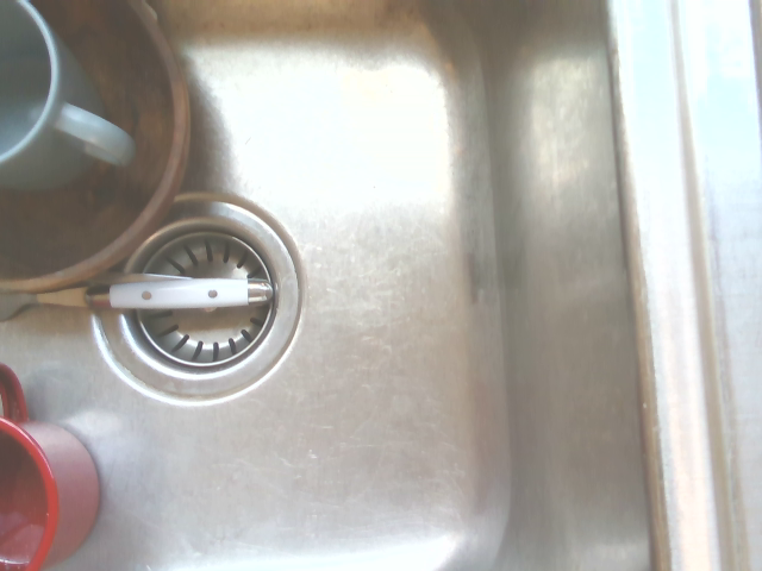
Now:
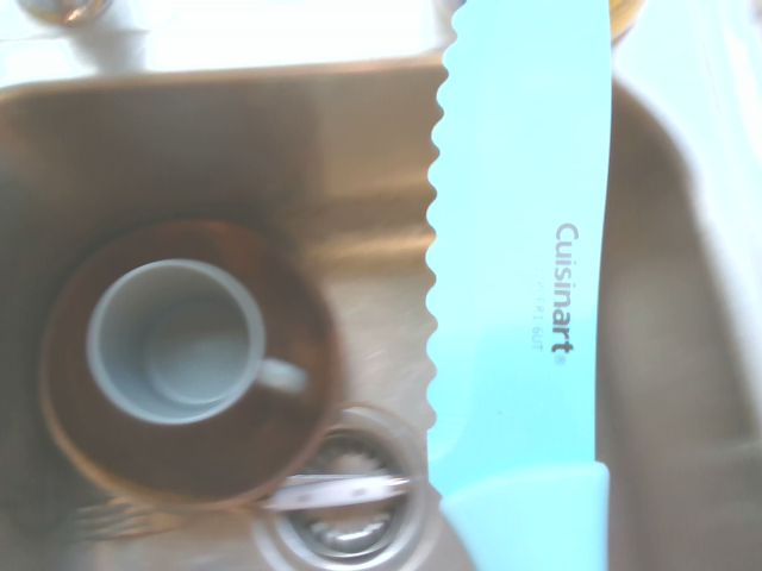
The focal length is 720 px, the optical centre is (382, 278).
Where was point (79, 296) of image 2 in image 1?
out of view
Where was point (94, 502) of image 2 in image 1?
out of view
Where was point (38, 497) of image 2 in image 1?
out of view
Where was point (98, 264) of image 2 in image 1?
out of view
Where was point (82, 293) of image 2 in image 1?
out of view
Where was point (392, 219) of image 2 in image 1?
out of view
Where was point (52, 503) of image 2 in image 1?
out of view
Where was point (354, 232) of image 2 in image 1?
out of view
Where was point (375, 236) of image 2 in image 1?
out of view
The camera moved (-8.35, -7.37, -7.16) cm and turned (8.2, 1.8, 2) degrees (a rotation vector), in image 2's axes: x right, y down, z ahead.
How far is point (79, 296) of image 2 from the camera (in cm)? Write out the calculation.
Same point in image 1: out of view, so can't triangulate
Estimated depth ≈ 44.3 cm
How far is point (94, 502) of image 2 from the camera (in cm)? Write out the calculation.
Same point in image 1: out of view, so can't triangulate
Estimated depth ≈ 44.6 cm
